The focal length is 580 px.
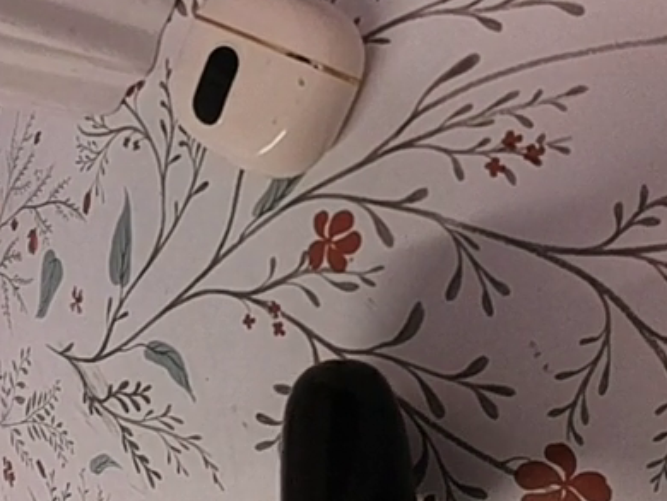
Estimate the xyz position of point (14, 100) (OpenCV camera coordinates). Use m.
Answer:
(-0.105, -0.049, 0.168)

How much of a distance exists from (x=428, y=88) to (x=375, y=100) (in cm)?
1.4

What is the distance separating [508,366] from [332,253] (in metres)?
0.049

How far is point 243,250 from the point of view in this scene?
0.156m

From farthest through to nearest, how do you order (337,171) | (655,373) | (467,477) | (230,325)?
1. (230,325)
2. (337,171)
3. (467,477)
4. (655,373)

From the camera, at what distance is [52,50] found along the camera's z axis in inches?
6.09

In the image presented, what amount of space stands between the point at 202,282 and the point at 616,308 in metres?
0.112

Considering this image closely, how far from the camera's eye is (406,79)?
0.417 ft

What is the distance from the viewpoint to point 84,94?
0.591 feet

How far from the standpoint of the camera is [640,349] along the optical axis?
96 millimetres

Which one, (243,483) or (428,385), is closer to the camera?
(428,385)

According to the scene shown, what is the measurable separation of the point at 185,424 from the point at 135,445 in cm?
3.2

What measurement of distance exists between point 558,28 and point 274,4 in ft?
0.203

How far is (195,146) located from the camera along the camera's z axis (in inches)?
6.67

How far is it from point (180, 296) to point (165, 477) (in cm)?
6.2

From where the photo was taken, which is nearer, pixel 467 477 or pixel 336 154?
pixel 467 477

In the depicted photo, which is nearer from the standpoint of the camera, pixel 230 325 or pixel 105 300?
pixel 230 325

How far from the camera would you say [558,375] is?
0.347ft

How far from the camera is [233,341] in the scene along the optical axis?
6.21 inches

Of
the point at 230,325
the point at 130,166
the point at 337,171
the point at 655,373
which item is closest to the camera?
the point at 655,373

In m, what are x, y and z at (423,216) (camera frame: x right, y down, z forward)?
(0.019, -0.007, 0.124)

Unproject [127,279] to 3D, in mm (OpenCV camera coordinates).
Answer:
(-70, 10, 190)

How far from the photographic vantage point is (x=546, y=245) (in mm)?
108
